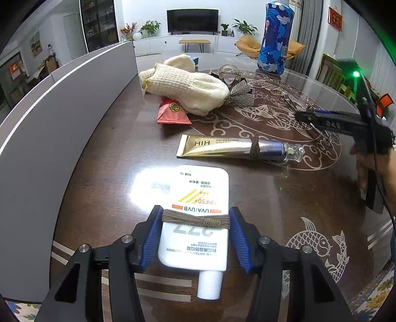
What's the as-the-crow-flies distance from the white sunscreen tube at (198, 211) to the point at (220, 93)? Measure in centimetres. 13.8 cm.
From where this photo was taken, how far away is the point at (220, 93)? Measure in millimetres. 164 mm.
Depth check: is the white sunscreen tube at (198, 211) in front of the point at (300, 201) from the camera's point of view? Yes.
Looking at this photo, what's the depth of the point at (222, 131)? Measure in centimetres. 17.1 cm.
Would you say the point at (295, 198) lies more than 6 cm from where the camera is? Yes.
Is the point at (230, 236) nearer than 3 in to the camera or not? No.
